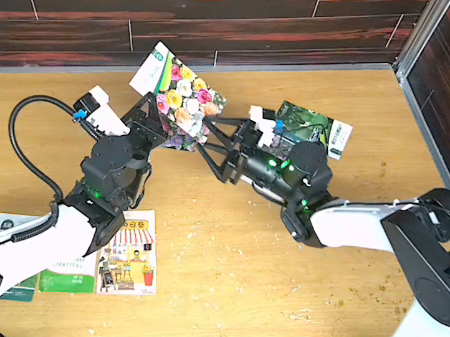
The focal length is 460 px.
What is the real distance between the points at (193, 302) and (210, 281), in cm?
5.1
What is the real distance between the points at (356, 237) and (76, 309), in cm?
52.0
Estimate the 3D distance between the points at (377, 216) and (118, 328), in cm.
50.4
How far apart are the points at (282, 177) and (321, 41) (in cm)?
58.2
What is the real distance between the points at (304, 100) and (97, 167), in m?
0.72
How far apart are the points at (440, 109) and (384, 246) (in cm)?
67.7
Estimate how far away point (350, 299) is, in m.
0.85
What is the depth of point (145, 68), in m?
0.81
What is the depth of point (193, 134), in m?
0.82
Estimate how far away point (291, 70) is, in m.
1.23
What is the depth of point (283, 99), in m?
1.15
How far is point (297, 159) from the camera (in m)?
0.69
